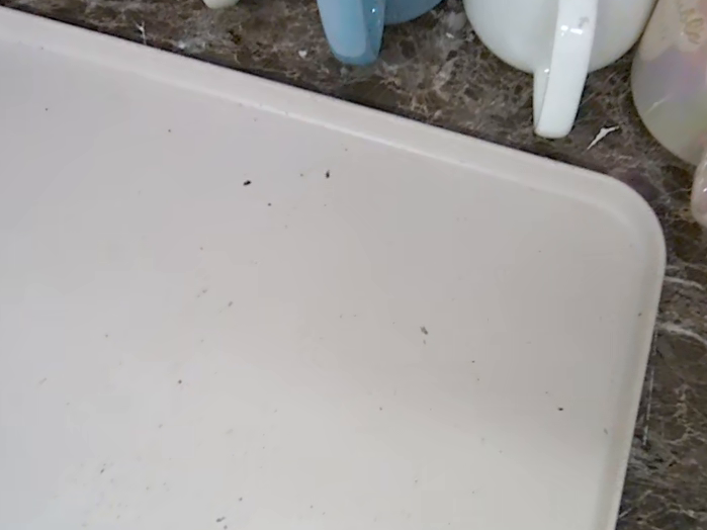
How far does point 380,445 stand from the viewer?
0.923 ft

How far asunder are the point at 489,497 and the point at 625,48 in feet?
0.66

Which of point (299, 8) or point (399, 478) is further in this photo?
point (299, 8)

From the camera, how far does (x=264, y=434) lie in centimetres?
28.8

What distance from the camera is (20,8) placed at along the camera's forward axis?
1.219 feet

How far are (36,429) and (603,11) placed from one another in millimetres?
289

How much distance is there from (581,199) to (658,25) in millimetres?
74

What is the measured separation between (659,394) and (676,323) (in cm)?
3.2

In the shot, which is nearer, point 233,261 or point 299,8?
point 233,261

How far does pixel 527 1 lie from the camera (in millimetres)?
285

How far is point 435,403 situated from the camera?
0.28m

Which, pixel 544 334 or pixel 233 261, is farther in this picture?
pixel 233 261

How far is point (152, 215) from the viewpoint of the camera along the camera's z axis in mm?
325

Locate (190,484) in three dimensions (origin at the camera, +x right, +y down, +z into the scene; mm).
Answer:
(-66, 87, 285)

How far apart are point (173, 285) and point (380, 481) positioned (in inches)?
4.86

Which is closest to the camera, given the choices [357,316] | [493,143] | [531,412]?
[531,412]

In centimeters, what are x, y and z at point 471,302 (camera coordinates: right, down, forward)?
(5.4, 1.7, 29.6)

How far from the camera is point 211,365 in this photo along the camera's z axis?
0.30 meters

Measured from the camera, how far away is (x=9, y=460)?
0.30m

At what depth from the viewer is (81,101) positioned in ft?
1.14

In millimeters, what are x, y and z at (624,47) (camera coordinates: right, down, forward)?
(126, -93, 309)

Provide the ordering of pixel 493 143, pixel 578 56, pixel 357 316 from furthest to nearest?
pixel 493 143 → pixel 357 316 → pixel 578 56

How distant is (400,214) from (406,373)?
0.227 feet
